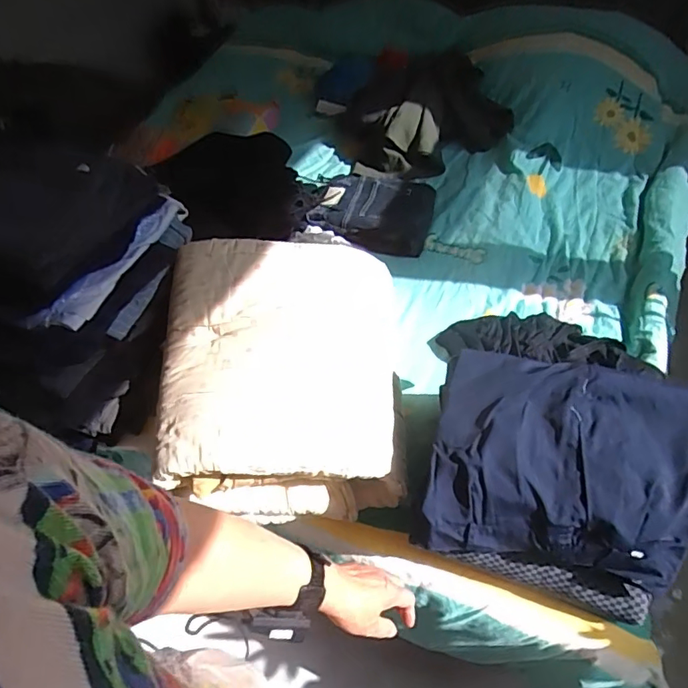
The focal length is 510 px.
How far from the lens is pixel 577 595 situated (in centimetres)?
76.0

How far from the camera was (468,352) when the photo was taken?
845 mm

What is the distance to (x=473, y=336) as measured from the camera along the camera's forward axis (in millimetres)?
1105

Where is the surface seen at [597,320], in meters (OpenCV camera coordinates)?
(0.576, -0.053, 1.157)

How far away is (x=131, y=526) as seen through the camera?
276 mm

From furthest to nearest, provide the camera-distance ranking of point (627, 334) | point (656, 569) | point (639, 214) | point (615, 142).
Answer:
point (615, 142)
point (639, 214)
point (627, 334)
point (656, 569)

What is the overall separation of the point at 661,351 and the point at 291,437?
80.4cm

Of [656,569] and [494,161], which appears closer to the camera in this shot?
[656,569]

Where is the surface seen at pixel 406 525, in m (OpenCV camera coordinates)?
(0.110, 0.321, 0.890)

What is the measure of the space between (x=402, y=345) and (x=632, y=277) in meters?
0.628

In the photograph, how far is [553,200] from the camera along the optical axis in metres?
1.441

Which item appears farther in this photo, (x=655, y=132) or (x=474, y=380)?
(x=655, y=132)

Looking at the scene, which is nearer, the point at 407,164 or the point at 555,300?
the point at 555,300

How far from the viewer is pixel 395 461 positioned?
0.818 meters

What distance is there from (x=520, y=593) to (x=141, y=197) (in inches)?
38.08

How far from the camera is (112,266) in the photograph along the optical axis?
0.923m

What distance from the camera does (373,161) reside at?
5.082ft

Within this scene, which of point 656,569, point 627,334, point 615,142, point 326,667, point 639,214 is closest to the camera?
point 656,569

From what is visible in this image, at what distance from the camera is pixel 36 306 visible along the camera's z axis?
85.7 cm

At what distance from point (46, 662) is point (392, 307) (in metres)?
0.977

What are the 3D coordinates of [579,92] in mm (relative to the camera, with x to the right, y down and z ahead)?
(726, -776, 1578)

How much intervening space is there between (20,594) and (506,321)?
3.580ft

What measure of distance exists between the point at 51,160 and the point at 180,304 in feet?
1.102
